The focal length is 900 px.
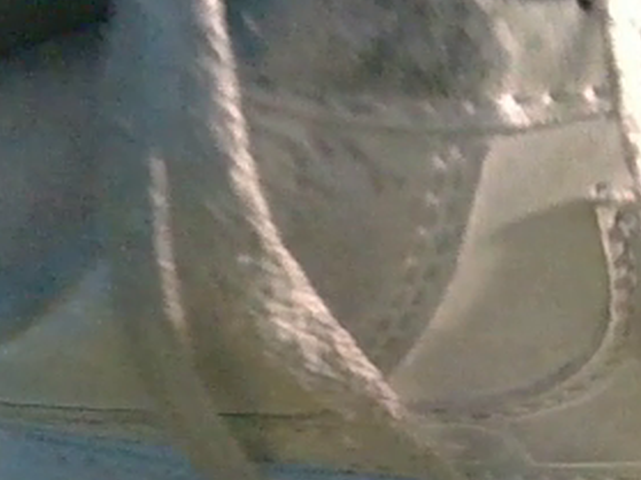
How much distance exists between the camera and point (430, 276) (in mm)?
75

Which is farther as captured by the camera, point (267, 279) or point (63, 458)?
point (63, 458)

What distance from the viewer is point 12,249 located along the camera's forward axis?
142mm

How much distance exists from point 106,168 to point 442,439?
0.04 metres

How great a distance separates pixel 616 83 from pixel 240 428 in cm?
5.0

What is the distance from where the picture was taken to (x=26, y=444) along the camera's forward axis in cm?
18.8

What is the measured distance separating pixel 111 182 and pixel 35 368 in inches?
0.92

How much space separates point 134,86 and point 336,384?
32mm

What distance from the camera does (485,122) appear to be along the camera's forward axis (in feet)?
0.22

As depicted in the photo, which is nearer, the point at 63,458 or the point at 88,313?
the point at 88,313

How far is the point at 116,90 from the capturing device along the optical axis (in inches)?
2.75

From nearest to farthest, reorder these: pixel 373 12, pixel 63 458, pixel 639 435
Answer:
pixel 373 12, pixel 639 435, pixel 63 458

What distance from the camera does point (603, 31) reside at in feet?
0.21

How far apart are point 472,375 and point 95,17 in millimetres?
80

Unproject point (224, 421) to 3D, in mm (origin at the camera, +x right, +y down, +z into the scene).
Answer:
(-10, 18, 89)

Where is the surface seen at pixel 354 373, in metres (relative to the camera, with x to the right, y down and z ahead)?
(0.003, 0.012, 0.081)

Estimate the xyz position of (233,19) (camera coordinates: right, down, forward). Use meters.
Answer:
(-0.006, -0.016, 0.068)

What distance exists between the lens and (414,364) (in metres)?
0.08

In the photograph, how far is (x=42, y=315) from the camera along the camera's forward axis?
82 mm

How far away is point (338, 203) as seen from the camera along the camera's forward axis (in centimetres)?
7.0

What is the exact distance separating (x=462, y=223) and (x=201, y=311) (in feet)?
0.08

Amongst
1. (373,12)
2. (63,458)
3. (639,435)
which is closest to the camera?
(373,12)
